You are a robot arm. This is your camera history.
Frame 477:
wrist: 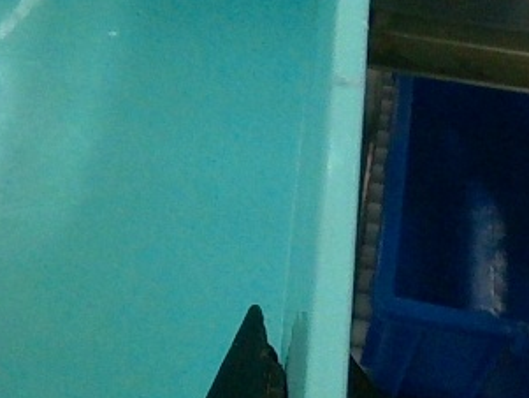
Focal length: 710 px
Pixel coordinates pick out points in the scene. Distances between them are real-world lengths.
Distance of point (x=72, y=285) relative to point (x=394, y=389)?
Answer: approx. 555 mm
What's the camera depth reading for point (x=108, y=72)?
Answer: approx. 196 mm
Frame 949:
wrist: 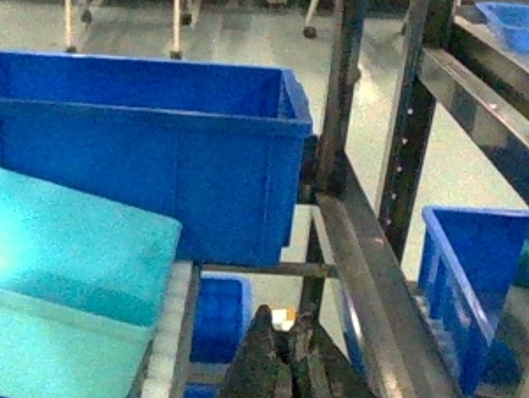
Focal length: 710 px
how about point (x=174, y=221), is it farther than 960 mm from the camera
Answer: no
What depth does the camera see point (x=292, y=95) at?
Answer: approx. 895 mm
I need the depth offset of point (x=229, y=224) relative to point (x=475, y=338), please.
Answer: approx. -269 mm
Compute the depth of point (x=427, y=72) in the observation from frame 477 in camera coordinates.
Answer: approx. 297 mm
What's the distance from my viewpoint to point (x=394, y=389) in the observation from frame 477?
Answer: approx. 683 mm
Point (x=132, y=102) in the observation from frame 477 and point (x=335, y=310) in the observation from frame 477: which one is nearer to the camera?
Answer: point (x=335, y=310) in the observation from frame 477
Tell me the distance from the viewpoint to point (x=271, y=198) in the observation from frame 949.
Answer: approx. 784 mm
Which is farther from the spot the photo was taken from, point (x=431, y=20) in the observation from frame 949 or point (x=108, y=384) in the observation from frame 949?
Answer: point (x=431, y=20) in the observation from frame 949
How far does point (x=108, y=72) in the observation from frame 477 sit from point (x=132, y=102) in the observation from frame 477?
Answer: approx. 12 mm
